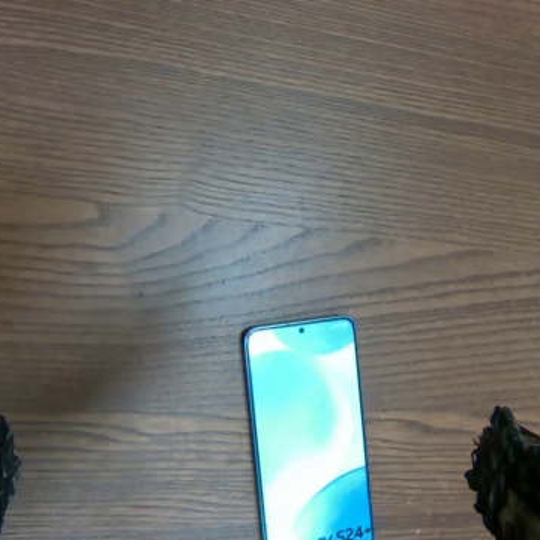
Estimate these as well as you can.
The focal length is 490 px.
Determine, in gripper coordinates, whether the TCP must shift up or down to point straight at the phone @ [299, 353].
Shift down.
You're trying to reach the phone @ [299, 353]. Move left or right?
Right for the phone.
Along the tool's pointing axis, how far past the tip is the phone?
About 184 mm.
